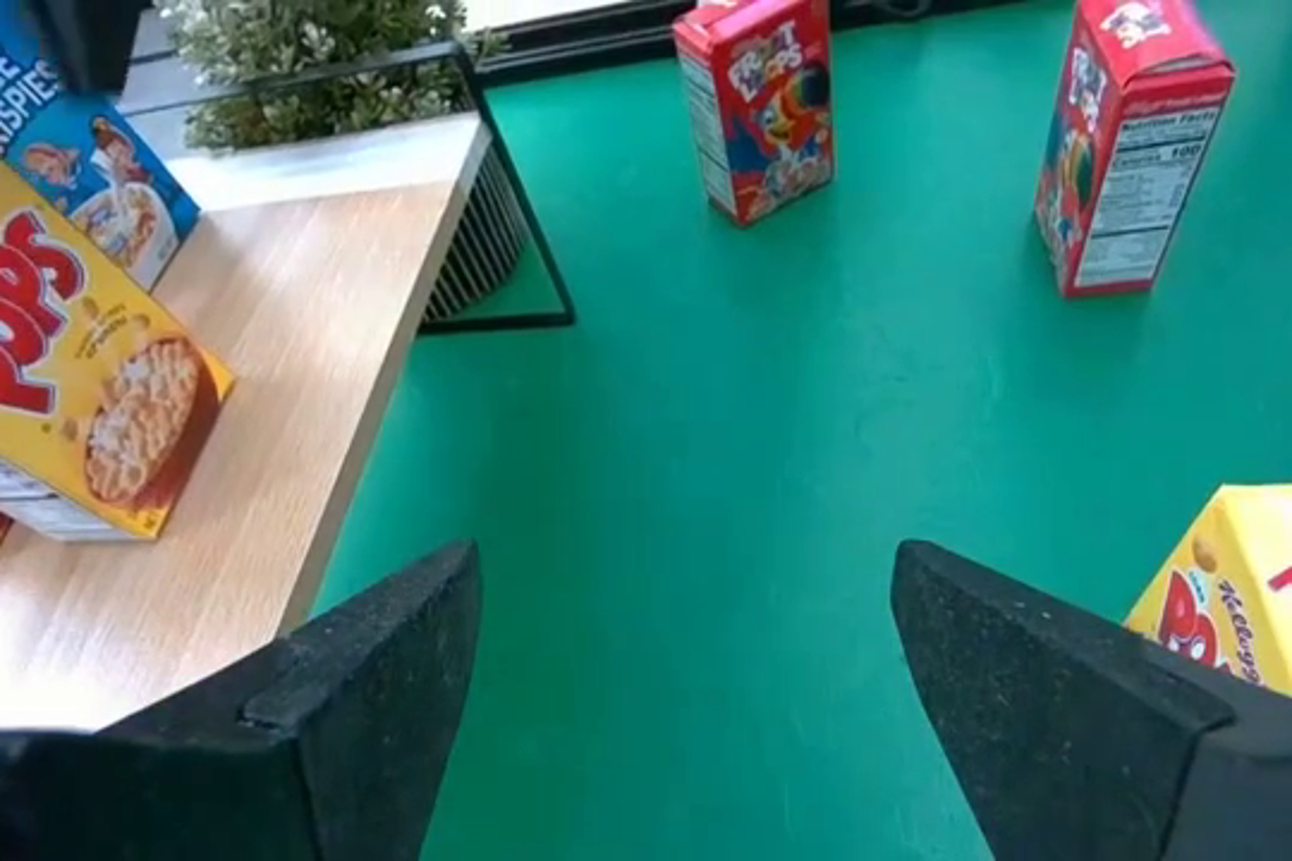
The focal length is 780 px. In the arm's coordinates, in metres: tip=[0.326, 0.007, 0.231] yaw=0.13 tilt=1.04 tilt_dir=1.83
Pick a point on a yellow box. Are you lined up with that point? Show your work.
Yellow box: pixel (1259, 601)
Where the gripper would land if lowered straight down: below the image
Offset right in the image ≈ 0.130 m
Offset up in the image ≈ 0.034 m
Image right, in the arm's axes = (cos(yaw), sin(yaw)) = (cos(0.13), sin(0.13)) = (0.992, 0.130)
Image up, in the arm's axes = (-sin(yaw), cos(yaw)) = (-0.130, 0.992)
Move = offset right * image right + offset up * image up = 0.130 * (0.992, 0.130) + 0.034 * (-0.130, 0.992) = (0.125, 0.051) m
Goal = tip + move = (0.326, 0.007) + (0.125, 0.051) = (0.451, 0.058) m
Length of the move = sqrt(0.125^2 + 0.051^2) = 0.135 m
Lined up (within 0.02 m)? 0.135 >= 0.02, so no
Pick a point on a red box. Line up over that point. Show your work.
Red box: pixel (752, 44)
Where the gripper would land if lowered straight down: below the image
Offset right in the image ≈ 0.039 m
Offset up in the image ≈ 0.360 m
Image right, in the arm's axes = (cos(yaw), sin(yaw)) = (cos(0.13), sin(0.13)) = (0.992, 0.130)
Image up, in the arm's axes = (-sin(yaw), cos(yaw)) = (-0.130, 0.992)
Move = offset right * image right + offset up * image up = 0.039 * (0.992, 0.130) + 0.360 * (-0.130, 0.992) = (-0.008, 0.362) m
Goal = tip + move = (0.326, 0.007) + (-0.008, 0.362) = (0.318, 0.369) m
Length of the move = sqrt((-0.008)^2 + 0.362^2) = 0.362 m
Lined up before moving (within 0.02 m)? 0.362 >= 0.02, so no
